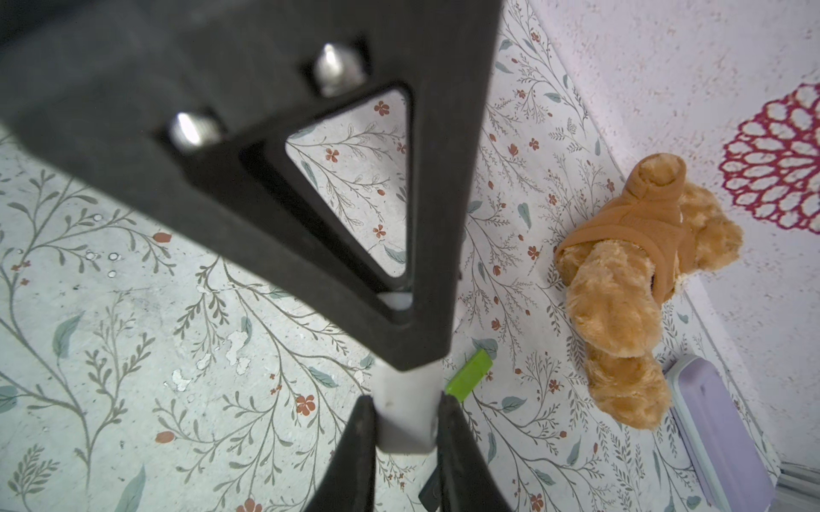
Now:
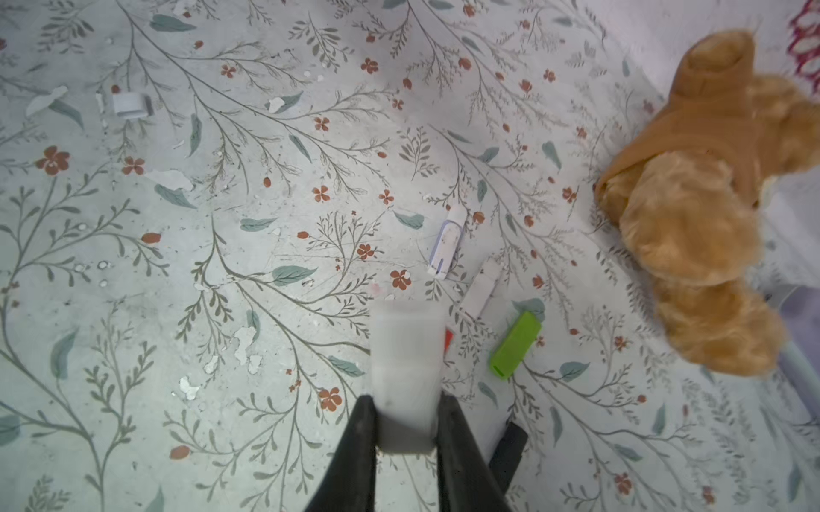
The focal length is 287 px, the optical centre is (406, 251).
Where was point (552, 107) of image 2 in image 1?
[531, 173]
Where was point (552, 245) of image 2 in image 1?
[512, 295]
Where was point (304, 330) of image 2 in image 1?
[290, 341]
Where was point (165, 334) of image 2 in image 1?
[165, 328]
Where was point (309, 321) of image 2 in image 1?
[296, 334]
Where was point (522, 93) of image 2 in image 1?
[508, 156]
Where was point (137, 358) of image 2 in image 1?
[135, 347]
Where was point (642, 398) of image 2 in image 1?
[563, 434]
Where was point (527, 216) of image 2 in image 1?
[496, 266]
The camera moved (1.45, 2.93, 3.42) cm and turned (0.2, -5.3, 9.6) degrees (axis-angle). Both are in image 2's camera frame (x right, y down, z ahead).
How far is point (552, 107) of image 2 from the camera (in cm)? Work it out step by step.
Same point in image 1: (531, 173)
Lens distortion: small, but non-square pixels can throw off triangulation
Depth ≈ 32.6 cm
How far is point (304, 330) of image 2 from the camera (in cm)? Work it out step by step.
Same point in image 1: (290, 341)
Lens distortion: small
With the camera's turn undone = (290, 341) rotated by (-0.2, 5.3, -9.6) degrees = (336, 355)
Disparity in x = 336 − 304 = 32 px
Pixels from centre = 336 − 406 = -70 px
Depth = (focal length × move right − pixels from centre × move ahead) / disparity = (287 × 1.45 − (-70) × 3.42) / 32 = (416.15 − (-239.4)) / 32 = 655.55 / 32 = 20.5 cm
